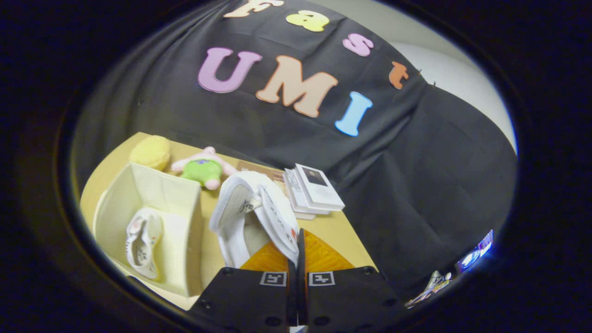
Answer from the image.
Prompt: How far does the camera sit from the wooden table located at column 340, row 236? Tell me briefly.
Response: Maybe 0.553m.

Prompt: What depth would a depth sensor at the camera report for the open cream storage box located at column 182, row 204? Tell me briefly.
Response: It's roughly 0.207m from the lens.

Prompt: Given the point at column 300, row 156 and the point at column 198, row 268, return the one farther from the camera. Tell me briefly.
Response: Farther: the point at column 300, row 156

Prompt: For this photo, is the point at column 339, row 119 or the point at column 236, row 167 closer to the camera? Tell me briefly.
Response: The point at column 236, row 167, it seems.

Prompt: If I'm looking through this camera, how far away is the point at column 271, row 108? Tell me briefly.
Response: It's 0.677m away.

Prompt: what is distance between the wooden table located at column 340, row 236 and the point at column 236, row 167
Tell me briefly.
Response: Straight line: 0.548m.

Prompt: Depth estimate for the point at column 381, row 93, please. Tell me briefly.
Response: It's 0.719m away.

